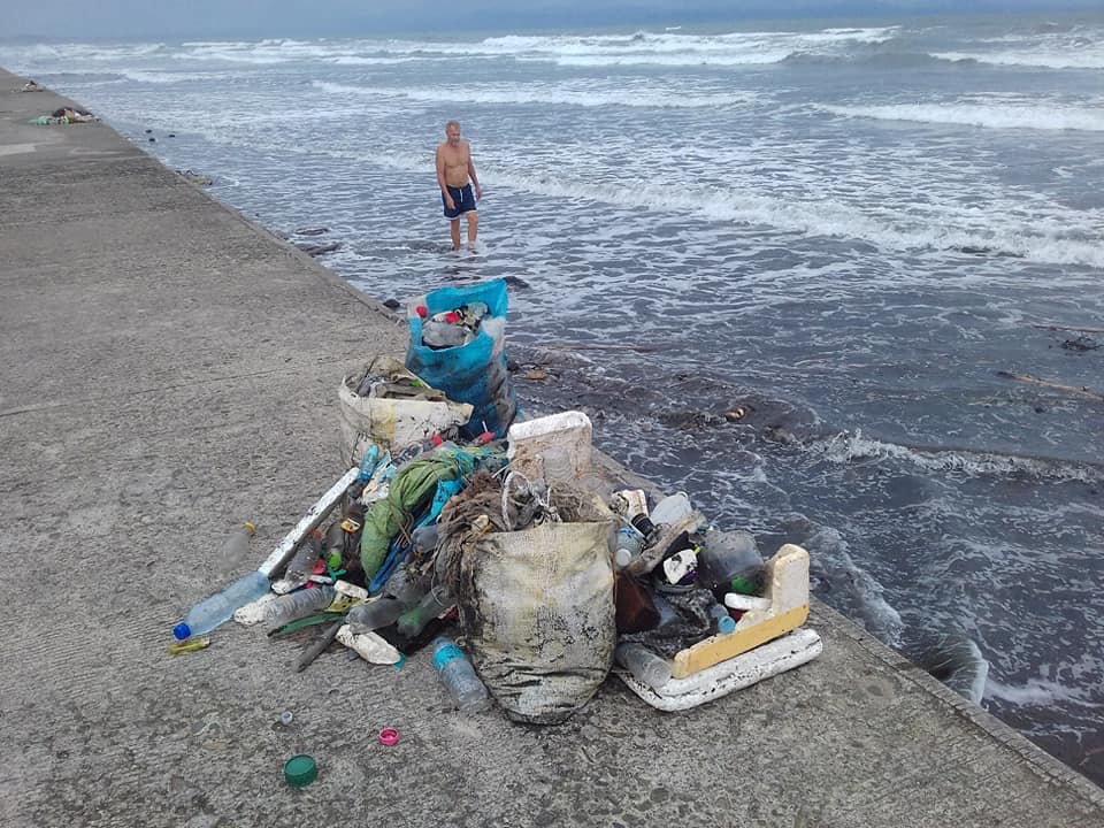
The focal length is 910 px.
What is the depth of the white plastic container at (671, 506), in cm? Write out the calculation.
Edge pixels: (650, 517), (691, 502)
Physical size ≈ 17.3 cm
Size in pixels = √((691 - 650)² + (517 - 502)²) = 44 px
Depth = focal length · physical size / size in pixels = 910 · 17.3 / 44 = 357.8 cm
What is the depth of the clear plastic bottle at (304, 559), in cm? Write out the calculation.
Edge pixels: (321, 533), (289, 583)
Physical size ≈ 23.5 cm
Size in pixels = √((321 - 289)² + (583 - 533)²) = 59 px
Depth = focal length · physical size / size in pixels = 910 · 23.5 / 59 = 362.5 cm
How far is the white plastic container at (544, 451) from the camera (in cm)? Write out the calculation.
Edge pixels: (508, 446), (592, 446)
Physical size ≈ 34.1 cm
Size in pixels = 592 - 508 = 84 px
Depth = focal length · physical size / size in pixels = 910 · 34.1 / 84 = 369.4 cm
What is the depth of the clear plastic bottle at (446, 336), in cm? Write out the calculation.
Edge pixels: (421, 331), (471, 336)
Physical size ≈ 25.6 cm
Size in pixels = √((471 - 421)² + (336 - 331)²) = 50 px
Depth = focal length · physical size / size in pixels = 910 · 25.6 / 50 = 465.9 cm
